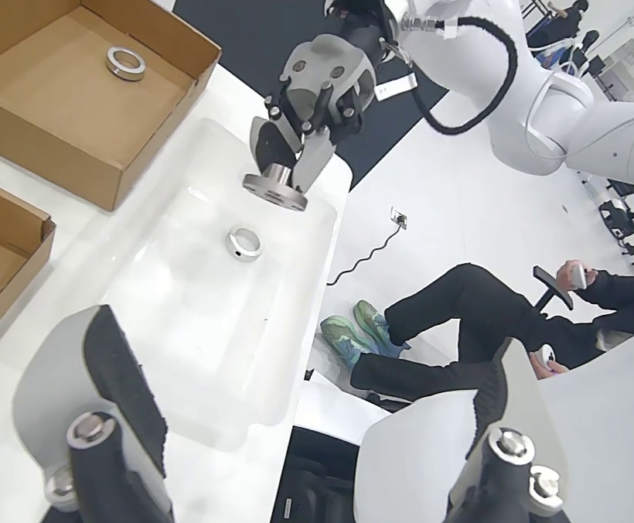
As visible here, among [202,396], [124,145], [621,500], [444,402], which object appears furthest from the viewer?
[124,145]

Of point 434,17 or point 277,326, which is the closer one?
point 434,17

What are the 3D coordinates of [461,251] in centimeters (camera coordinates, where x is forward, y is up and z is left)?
(257.8, 6.4, -99.0)

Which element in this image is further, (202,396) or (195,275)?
(195,275)

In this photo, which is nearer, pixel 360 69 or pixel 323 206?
pixel 360 69

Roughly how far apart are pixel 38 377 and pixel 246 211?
1.475 ft

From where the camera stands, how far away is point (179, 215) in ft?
1.537

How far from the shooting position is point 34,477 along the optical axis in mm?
252

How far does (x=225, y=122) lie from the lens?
0.614 meters

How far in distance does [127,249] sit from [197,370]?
0.154 m

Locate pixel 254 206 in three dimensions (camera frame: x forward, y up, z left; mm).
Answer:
(510, 73, 83)

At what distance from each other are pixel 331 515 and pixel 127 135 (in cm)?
82.7

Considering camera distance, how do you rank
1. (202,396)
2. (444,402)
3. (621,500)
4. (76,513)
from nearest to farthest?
(76,513) < (621,500) < (202,396) < (444,402)

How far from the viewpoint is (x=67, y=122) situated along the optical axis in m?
0.444

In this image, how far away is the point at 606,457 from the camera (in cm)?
27.5

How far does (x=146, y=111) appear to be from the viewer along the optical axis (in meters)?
0.526

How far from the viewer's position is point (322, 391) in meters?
0.875

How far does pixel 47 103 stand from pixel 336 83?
361mm

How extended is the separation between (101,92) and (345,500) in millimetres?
896

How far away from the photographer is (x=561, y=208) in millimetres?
4831

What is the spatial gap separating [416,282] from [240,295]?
1.724 m

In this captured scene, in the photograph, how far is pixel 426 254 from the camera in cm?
228.1

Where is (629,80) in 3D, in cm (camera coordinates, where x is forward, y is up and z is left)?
(586.2, 279.0, -477.8)
